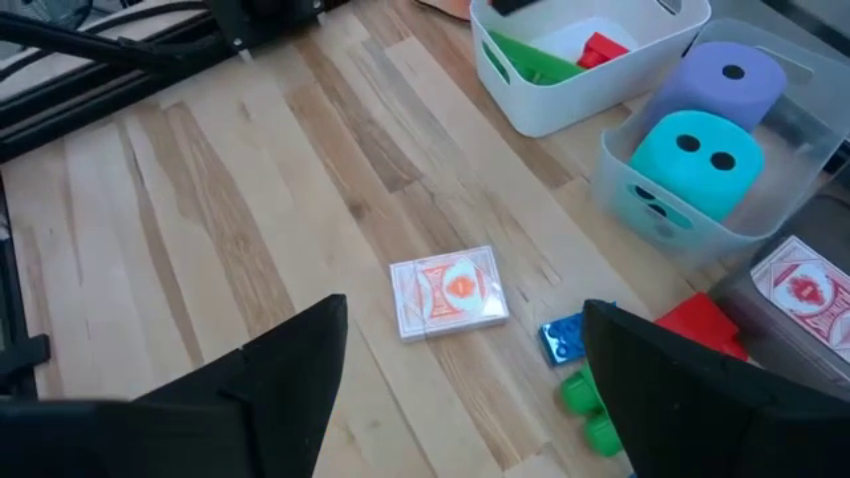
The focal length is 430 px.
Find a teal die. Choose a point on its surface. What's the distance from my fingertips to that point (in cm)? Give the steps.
Where the fingertips would meet: pixel (467, 314), depth: about 10.9 cm
Teal die: pixel (697, 154), depth: about 32.6 cm
Forward = object depth - fingertip depth = 32.6 - 10.9 = 21.7 cm
Right of the fingertips: about 19.7 cm
Down from the fingertips: about -8.4 cm
Straight-line distance = sqrt(forward^2 + right^2 + down^2) = sqrt(21.7^2 + 19.7^2 + (-8.4)^2) = 30.5 cm
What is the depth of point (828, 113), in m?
0.373
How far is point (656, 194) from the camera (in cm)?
32.9
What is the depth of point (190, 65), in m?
0.524
